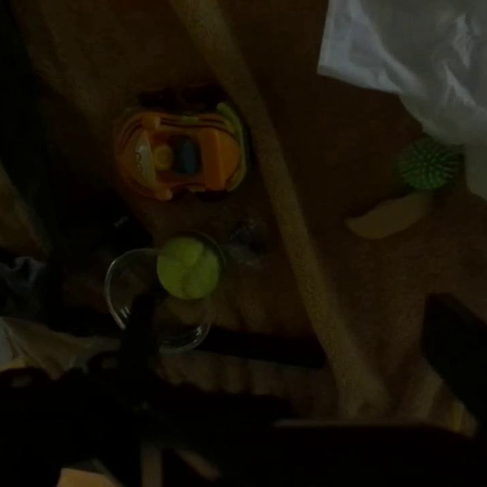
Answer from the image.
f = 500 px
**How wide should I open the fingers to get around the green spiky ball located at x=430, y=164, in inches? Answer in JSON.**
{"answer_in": 1.6}

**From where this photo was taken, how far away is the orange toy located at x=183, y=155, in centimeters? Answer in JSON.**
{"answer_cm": 39.8}

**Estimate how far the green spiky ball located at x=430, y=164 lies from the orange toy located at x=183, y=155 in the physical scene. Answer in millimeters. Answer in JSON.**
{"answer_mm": 183}

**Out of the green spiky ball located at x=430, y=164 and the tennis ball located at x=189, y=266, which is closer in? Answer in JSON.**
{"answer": "green spiky ball"}

